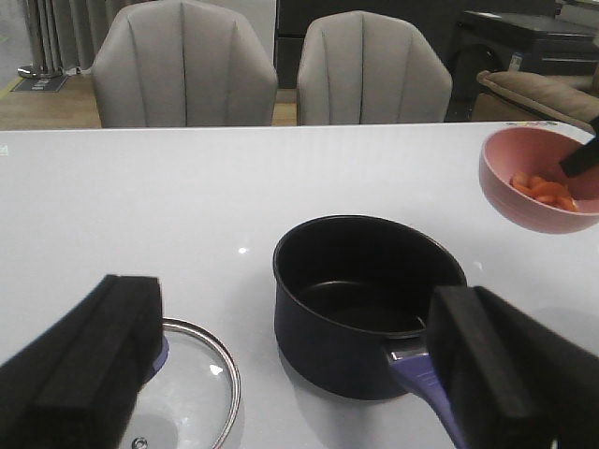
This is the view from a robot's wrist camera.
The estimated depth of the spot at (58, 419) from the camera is 69 mm.
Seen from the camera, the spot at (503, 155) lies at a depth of 502 mm.
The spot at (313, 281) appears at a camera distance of 505 mm.
